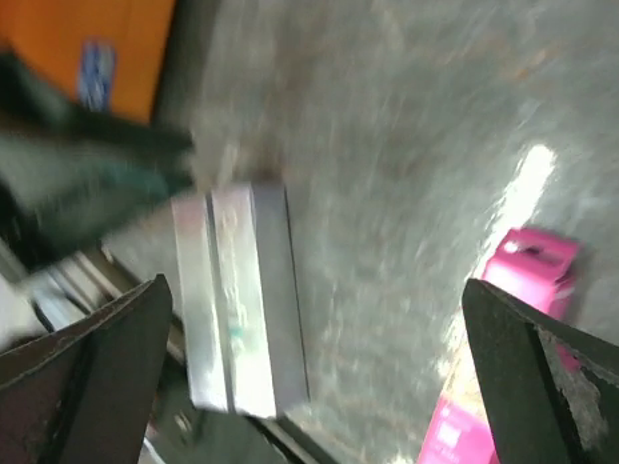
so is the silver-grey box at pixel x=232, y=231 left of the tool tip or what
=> Yes
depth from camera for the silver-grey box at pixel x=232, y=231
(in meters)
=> Around 0.396 metres
